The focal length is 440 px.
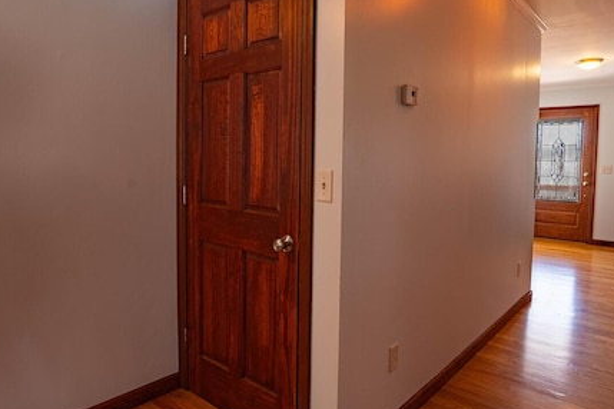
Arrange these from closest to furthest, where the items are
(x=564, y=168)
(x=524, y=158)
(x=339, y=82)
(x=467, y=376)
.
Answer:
(x=339, y=82) → (x=467, y=376) → (x=524, y=158) → (x=564, y=168)

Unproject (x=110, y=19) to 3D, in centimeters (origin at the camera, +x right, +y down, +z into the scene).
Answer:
(-90, -85, 194)

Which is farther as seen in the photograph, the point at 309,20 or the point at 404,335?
the point at 404,335

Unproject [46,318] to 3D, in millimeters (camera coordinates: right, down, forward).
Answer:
(-1108, 480, 1867)

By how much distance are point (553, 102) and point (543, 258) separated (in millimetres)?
2696

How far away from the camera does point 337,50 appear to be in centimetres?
157

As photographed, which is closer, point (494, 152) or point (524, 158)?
point (494, 152)

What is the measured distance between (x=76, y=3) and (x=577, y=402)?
310 centimetres

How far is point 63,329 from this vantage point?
1921mm

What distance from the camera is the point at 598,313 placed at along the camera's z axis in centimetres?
364

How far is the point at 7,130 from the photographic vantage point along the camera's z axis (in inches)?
66.2

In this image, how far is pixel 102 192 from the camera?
199 centimetres

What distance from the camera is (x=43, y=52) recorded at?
1.75m

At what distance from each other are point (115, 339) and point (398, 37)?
1902 mm

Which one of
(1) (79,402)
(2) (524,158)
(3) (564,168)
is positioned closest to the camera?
(1) (79,402)

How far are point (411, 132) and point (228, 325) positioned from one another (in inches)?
49.4

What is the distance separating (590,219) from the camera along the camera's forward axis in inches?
257

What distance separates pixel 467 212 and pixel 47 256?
7.22 feet

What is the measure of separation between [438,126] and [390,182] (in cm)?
55

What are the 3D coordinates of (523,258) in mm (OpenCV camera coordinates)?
(1789, 437, 3654)

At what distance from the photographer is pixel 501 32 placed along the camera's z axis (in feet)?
9.38

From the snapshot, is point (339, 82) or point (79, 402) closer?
point (339, 82)

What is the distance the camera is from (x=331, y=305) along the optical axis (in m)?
1.68
